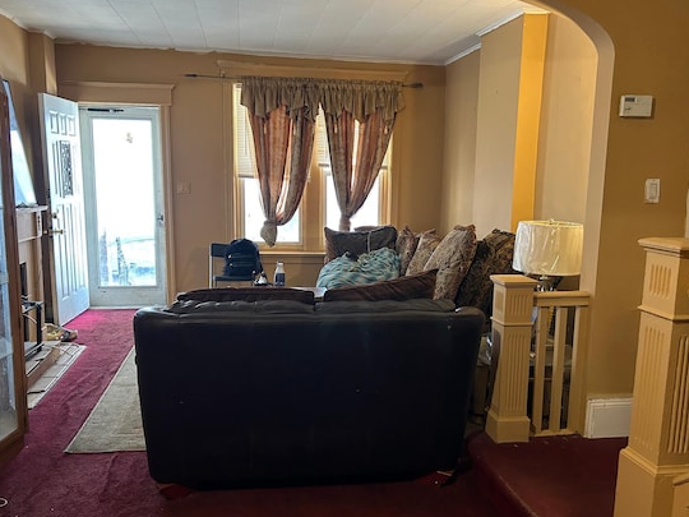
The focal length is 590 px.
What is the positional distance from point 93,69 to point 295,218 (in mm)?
2315

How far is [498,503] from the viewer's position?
240 centimetres

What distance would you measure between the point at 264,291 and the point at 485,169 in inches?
105

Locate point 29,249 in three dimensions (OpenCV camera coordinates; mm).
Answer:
(-2504, -69, 4719)

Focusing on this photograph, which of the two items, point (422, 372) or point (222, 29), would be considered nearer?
point (422, 372)

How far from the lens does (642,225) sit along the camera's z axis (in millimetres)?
2701

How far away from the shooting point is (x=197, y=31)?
16.0 feet

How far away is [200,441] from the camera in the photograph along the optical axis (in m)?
2.37

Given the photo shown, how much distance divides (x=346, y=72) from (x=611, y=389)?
160 inches

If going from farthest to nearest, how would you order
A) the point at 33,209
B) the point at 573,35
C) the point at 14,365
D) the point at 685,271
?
the point at 33,209 → the point at 573,35 → the point at 14,365 → the point at 685,271

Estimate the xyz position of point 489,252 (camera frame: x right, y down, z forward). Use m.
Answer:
(0.87, -0.04, 3.51)

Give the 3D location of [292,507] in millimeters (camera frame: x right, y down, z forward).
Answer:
(-215, 1034, 2421)

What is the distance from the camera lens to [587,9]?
254cm

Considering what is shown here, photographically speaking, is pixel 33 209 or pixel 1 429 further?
pixel 33 209

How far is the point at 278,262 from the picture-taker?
19.5 feet

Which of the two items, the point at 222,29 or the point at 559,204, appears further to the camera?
the point at 222,29

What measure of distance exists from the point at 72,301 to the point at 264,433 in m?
3.73

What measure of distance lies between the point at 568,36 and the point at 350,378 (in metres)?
2.65

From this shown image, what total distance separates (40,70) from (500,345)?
14.8 ft

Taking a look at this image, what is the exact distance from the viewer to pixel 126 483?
2622 mm

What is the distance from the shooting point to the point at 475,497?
2.51 m

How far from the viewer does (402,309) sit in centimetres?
239

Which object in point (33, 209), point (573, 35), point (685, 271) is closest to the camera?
point (685, 271)
